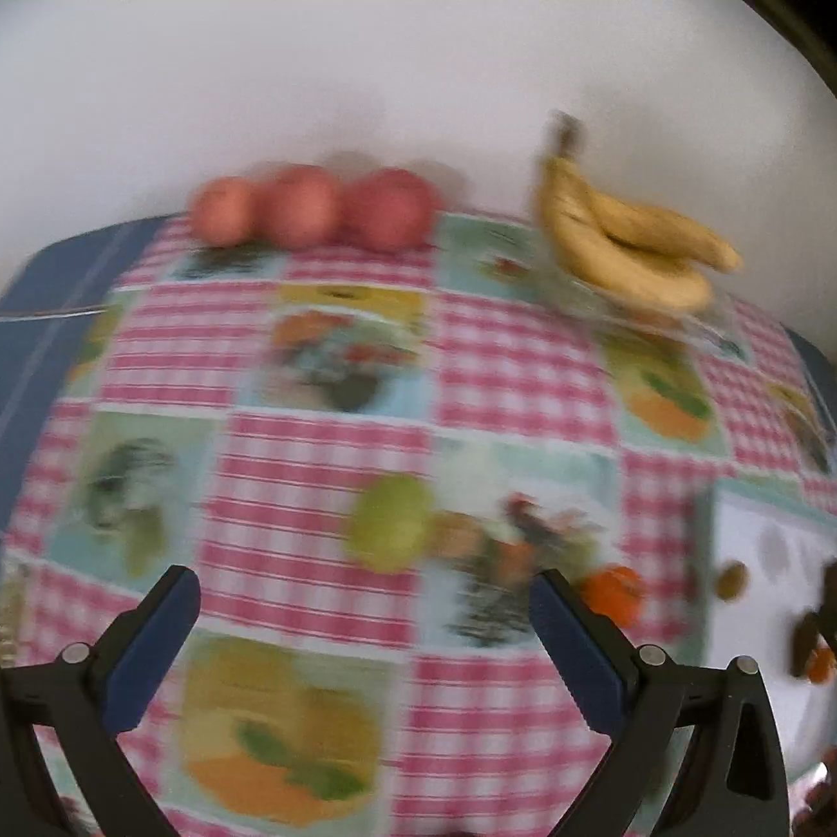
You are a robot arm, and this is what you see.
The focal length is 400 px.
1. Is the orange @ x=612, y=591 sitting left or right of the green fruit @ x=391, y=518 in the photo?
Right
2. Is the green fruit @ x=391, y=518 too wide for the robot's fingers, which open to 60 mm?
No
